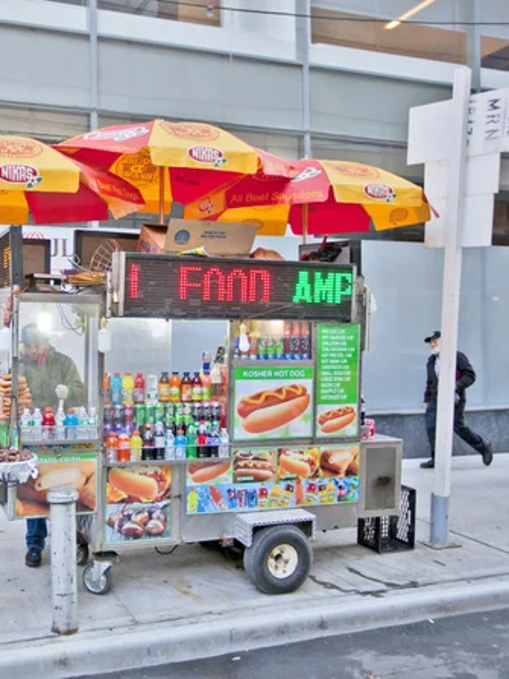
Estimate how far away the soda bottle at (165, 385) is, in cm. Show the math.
Edges: (164, 372), (164, 402)
Real size ≈ 22.0 cm
Size in pixels = 402 − 372 = 30 px
Focal length ≈ 780 px
Distance from the camera = focal length × real size / size in pixels = 780 × 22.0 / 30 = 572.0 cm
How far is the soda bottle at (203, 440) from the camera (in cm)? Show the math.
Edges: (201, 420), (203, 457)
Real size ≈ 26.9 cm
Size in pixels = √((203 − 201)² + (457 − 420)²) = 37 px
Distance from the camera = focal length × real size / size in pixels = 780 × 26.9 / 37 = 567.1 cm
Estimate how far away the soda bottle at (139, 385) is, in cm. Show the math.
Edges: (140, 372), (139, 403)
Real size ≈ 22.6 cm
Size in pixels = √((140 − 139)² + (403 − 372)²) = 31 px
Distance from the camera = focal length × real size / size in pixels = 780 × 22.6 / 31 = 568.6 cm
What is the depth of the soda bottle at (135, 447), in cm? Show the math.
Edges: (135, 429), (135, 461)
Real size ≈ 22.1 cm
Size in pixels = 461 − 429 = 32 px
Distance from the camera = focal length × real size / size in pixels = 780 × 22.1 / 32 = 538.7 cm
